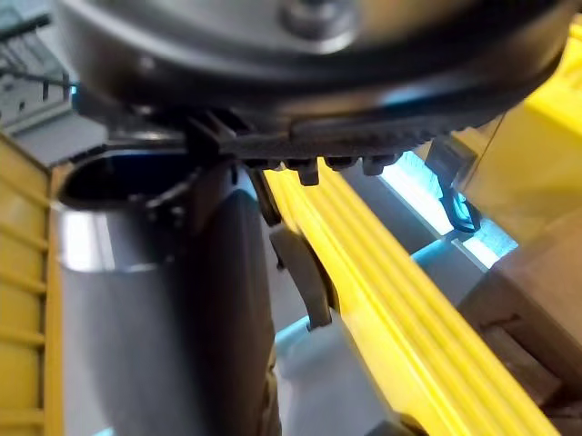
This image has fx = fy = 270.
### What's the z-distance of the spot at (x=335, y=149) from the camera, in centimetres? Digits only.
6.4

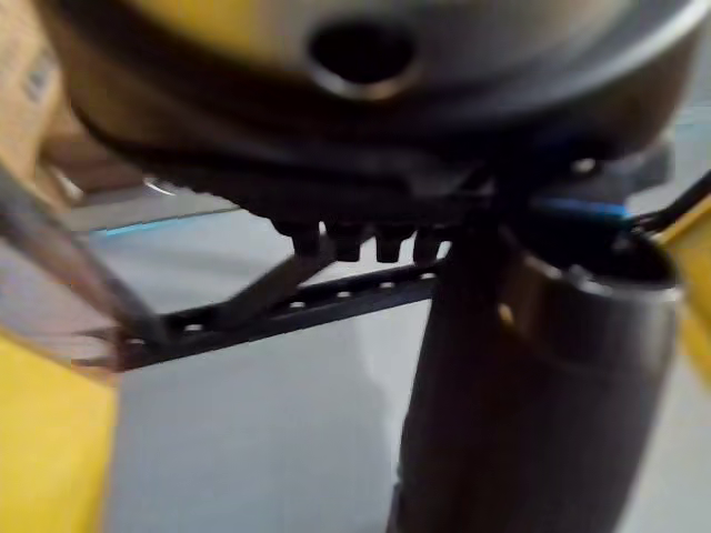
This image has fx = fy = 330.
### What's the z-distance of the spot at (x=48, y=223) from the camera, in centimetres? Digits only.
21.0

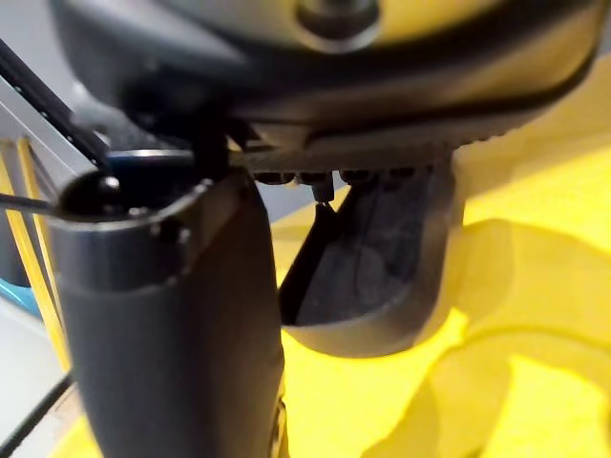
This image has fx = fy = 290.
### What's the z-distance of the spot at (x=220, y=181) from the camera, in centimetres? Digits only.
5.1

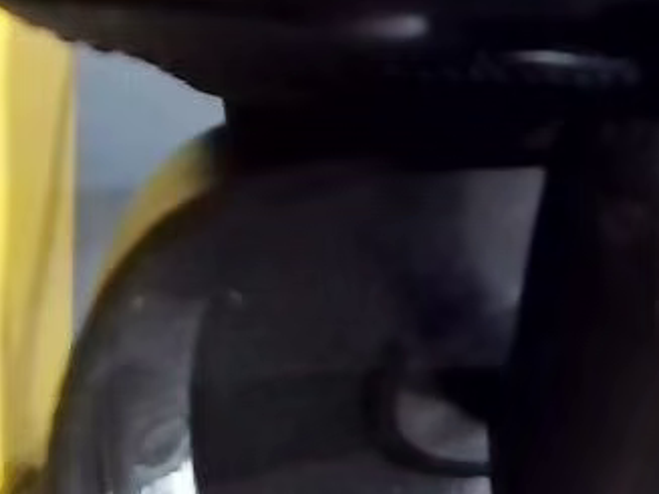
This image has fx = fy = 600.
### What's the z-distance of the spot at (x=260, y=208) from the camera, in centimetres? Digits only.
7.6

